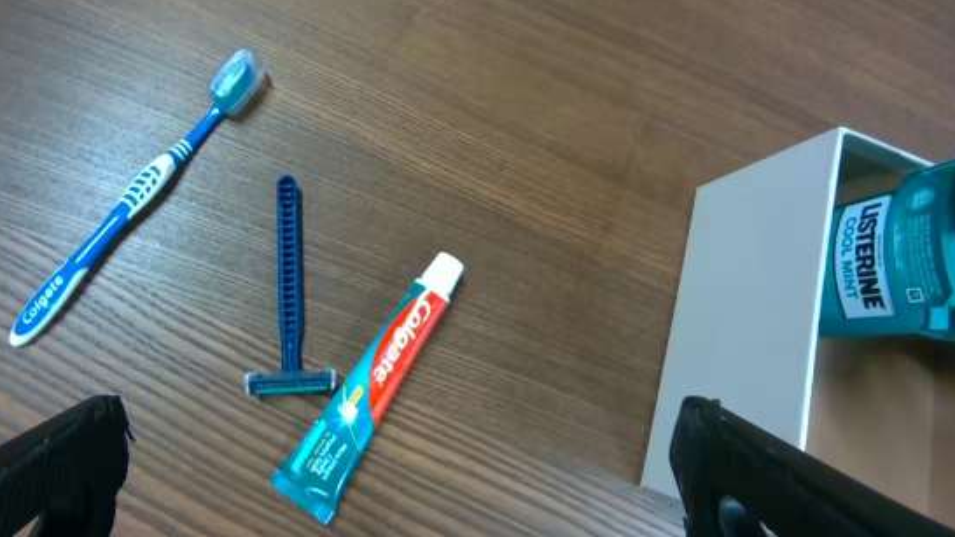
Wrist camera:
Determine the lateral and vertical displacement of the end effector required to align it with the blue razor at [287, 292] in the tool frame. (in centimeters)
You'd move 5.9 centimeters left and 9.0 centimeters down.
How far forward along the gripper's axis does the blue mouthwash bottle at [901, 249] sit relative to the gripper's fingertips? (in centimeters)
Around 14.4 centimeters forward.
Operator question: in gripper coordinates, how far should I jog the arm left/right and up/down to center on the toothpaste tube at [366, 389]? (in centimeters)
You'd move 1.8 centimeters left and 12.5 centimeters down.
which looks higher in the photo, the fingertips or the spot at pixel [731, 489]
The fingertips are higher in the photo.
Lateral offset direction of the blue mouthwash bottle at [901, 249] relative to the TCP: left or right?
Right.
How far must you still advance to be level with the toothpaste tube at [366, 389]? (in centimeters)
About 14.6 centimeters.
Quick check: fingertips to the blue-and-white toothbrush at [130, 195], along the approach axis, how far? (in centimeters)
Approximately 19.4 centimeters.
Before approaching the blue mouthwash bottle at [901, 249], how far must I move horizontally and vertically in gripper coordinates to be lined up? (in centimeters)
You'd move 21.7 centimeters right and 4.5 centimeters down.
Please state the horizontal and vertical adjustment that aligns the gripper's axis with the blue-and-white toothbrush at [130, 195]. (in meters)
Move 0.138 meters left and 0.041 meters down.
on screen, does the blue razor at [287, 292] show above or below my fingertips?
The blue razor at [287, 292] appears above the fingertips in the image.
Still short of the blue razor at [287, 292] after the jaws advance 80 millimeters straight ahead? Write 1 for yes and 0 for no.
1
